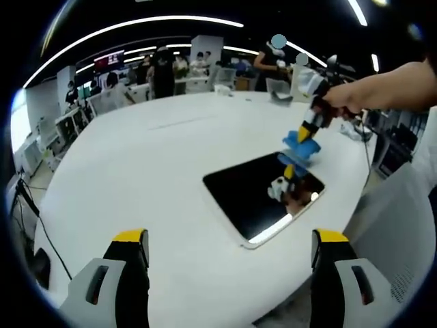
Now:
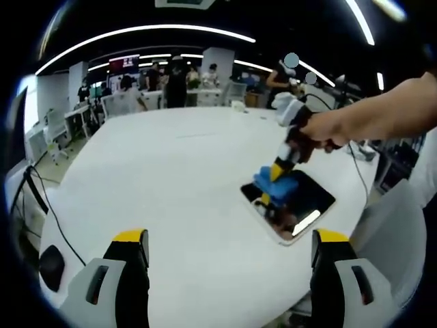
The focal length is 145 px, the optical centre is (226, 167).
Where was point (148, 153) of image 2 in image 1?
[120, 148]
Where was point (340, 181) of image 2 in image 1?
[332, 164]
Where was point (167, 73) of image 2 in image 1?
[153, 65]
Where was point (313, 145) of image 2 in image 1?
moved
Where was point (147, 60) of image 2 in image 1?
[132, 55]
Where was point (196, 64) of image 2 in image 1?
[185, 53]
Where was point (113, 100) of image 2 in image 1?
[101, 98]
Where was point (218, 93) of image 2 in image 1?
[207, 80]
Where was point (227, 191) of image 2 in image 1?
[188, 182]
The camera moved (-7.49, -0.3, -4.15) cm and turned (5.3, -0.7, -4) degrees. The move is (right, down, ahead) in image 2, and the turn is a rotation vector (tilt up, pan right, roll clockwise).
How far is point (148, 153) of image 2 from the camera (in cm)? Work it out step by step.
In image 1: (120, 148)
Lens distortion: too large to triangulate
Estimated depth ≈ 41.2 cm
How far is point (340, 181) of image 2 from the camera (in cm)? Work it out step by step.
In image 1: (332, 164)
Lens distortion: too large to triangulate
Estimated depth ≈ 38.9 cm
